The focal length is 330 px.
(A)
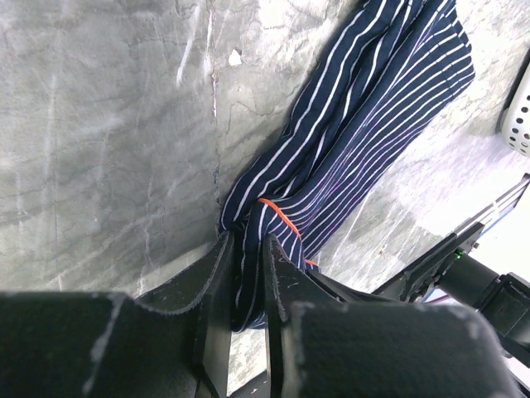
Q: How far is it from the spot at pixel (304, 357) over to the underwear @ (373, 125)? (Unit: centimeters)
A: 16.0 centimetres
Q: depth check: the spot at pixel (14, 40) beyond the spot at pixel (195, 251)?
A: no
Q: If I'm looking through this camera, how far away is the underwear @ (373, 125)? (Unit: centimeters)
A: 17.2 centimetres
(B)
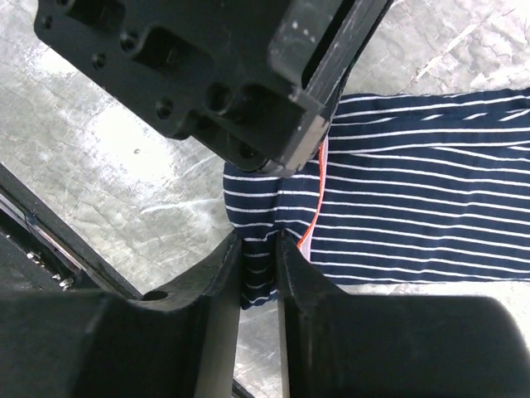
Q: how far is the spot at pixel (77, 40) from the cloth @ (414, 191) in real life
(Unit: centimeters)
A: 14.7 centimetres
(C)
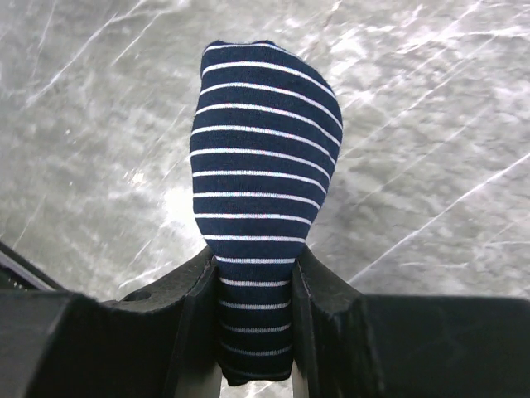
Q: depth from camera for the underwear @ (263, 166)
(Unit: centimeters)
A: 9.7 centimetres
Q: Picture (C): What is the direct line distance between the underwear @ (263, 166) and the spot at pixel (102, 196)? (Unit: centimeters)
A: 22.6 centimetres
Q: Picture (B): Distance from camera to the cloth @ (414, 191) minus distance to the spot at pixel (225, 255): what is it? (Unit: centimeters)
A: 4.9 centimetres
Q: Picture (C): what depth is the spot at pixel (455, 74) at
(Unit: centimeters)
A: 22.9 centimetres
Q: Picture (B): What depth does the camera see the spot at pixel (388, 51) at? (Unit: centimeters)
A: 15.6 centimetres
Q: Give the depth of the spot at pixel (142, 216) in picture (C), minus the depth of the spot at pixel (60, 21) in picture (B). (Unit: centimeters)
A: 20.2 centimetres
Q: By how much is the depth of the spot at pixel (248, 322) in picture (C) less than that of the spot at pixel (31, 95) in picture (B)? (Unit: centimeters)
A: 4.6 centimetres
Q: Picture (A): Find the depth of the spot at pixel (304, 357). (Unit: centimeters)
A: 3.1 centimetres
